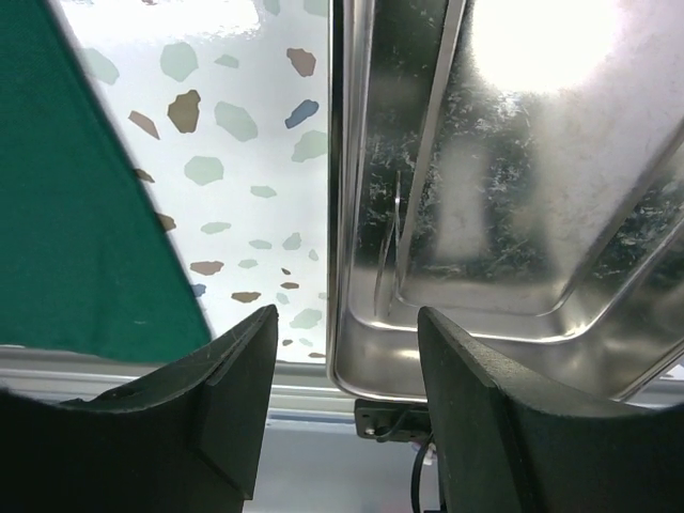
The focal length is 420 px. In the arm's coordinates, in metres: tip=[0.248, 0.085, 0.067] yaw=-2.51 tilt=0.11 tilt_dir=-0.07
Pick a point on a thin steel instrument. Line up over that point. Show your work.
Thin steel instrument: pixel (398, 201)
Where the gripper would land: (358, 207)
Error right in the picture: about 0.018 m
Error up in the picture: about 0.004 m
Picture right, in the arm's axes = (cos(yaw), sin(yaw)) = (cos(-2.51), sin(-2.51)) = (-0.807, -0.590)
Picture up, in the arm's axes = (-sin(yaw), cos(yaw)) = (0.590, -0.807)
Move = error right * picture right + error up * picture up = 0.018 * (-0.807, -0.590) + 0.004 * (0.590, -0.807) = (-0.012, -0.014) m
New position = tip + move = (0.248, 0.085) + (-0.012, -0.014) = (0.236, 0.071) m
Distance to move = sqrt((-0.012)^2 + (-0.014)^2) = 0.018 m
Lined up before moving (within 0.02 m)? 0.018 < 0.02, so yes
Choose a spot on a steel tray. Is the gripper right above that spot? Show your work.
Steel tray: pixel (513, 310)
Where the gripper would land: (358, 207)
Error right in the picture: about 0.091 m
Error up in the picture: about -0.074 m
Picture right, in the arm's axes = (cos(yaw), sin(yaw)) = (cos(-2.51), sin(-2.51)) = (-0.807, -0.590)
Picture up, in the arm's axes = (-sin(yaw), cos(yaw)) = (0.590, -0.807)
Move = error right * picture right + error up * picture up = 0.091 * (-0.807, -0.590) + (-0.074) * (0.590, -0.807) = (-0.117, 0.006) m
New position = tip + move = (0.248, 0.085) + (-0.117, 0.006) = (0.131, 0.091) m
Distance to move = sqrt((-0.117)^2 + 0.006^2) = 0.117 m
Lined up (within 0.02 m)? 0.117 >= 0.02, so no
